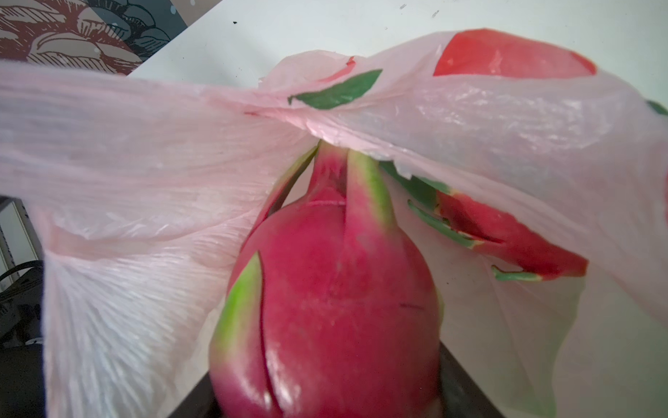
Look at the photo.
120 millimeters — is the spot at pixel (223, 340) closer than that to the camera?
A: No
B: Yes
B
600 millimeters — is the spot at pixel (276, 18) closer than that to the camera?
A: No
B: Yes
B
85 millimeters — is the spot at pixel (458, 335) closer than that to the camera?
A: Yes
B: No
B
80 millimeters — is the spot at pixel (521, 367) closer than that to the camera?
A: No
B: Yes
A
